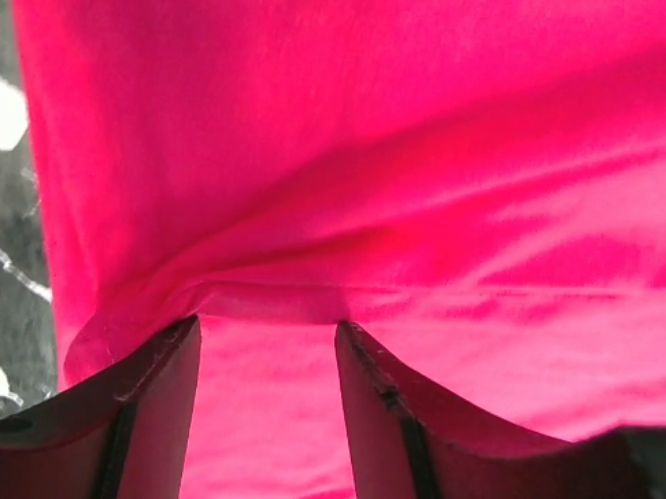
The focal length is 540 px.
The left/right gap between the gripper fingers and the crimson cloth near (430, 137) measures 4.0 cm right.
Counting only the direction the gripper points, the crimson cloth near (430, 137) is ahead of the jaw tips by 2.5 cm.
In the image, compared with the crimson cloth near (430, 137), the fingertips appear lower.
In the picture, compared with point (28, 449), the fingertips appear higher.
